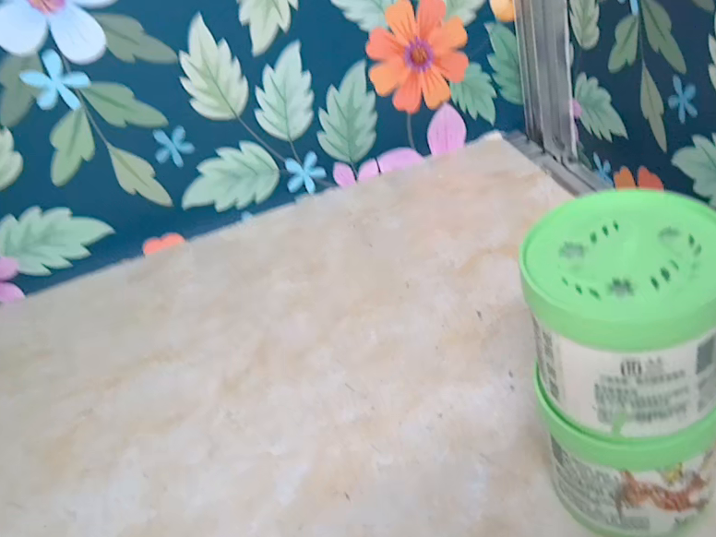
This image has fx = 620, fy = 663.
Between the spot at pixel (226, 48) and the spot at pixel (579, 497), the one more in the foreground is the spot at pixel (579, 497).
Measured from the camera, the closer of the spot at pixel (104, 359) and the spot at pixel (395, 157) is the spot at pixel (104, 359).
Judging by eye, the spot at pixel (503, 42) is 49.9 centimeters from the camera.
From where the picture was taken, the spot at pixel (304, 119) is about 50.1 centimeters away.
